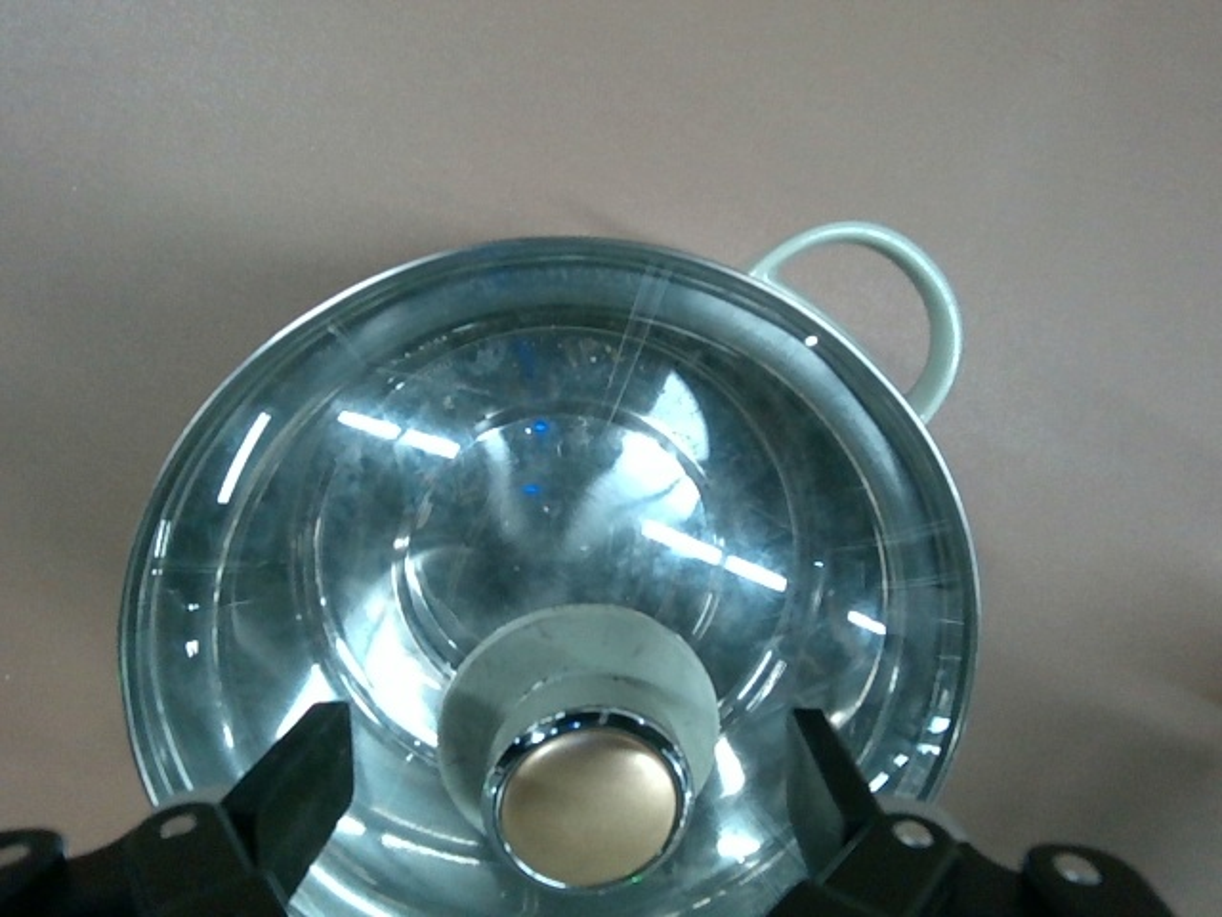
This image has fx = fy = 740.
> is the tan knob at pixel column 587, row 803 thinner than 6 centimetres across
Yes.
